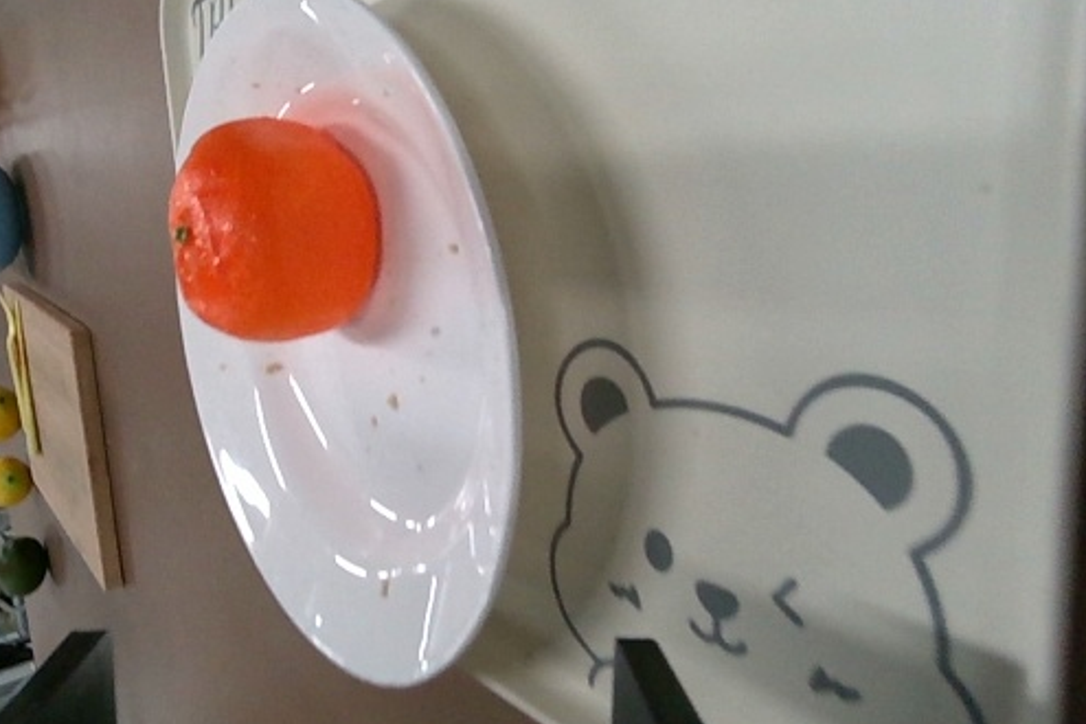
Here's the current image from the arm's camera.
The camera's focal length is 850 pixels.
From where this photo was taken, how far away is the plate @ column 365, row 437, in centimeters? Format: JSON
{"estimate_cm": 31.7}

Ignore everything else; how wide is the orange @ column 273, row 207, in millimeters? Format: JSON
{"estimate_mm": 67}

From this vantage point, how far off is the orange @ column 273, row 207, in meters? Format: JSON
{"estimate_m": 0.255}

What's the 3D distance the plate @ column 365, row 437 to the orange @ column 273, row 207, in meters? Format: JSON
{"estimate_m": 0.101}

